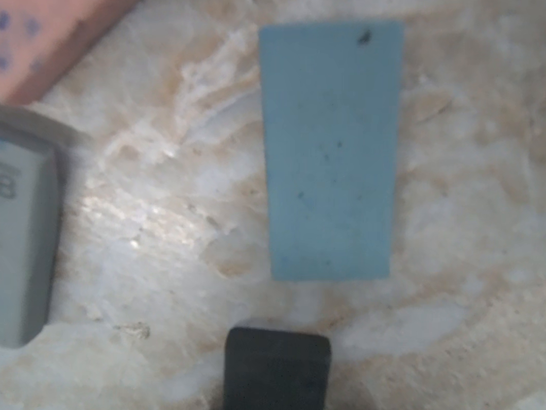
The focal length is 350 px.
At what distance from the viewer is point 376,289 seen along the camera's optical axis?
81mm

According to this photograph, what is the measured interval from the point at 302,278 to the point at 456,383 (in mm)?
53

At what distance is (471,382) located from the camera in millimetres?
85

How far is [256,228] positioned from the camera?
0.080 metres

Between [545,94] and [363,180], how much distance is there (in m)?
0.041

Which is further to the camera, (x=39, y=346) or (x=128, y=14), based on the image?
(x=39, y=346)

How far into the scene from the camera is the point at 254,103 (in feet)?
0.242

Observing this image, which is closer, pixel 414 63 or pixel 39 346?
pixel 414 63

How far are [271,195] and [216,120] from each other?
0.065 feet

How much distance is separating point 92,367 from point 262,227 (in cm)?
5.9

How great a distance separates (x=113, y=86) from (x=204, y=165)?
0.023 metres

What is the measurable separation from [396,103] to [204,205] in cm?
4.5

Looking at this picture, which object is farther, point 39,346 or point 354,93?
point 39,346

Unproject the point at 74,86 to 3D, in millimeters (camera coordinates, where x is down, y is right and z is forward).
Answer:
(-22, -40, 76)

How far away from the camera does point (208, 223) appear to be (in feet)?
0.264

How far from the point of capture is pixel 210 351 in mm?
88

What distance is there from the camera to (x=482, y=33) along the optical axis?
0.067 meters

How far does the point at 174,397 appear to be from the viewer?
0.304ft

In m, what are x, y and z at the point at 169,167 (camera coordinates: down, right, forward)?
(-0.007, -0.022, 0.078)

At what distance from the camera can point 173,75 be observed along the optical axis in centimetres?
7.4

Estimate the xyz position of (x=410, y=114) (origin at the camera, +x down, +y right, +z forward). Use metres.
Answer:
(-0.017, 0.028, 0.072)
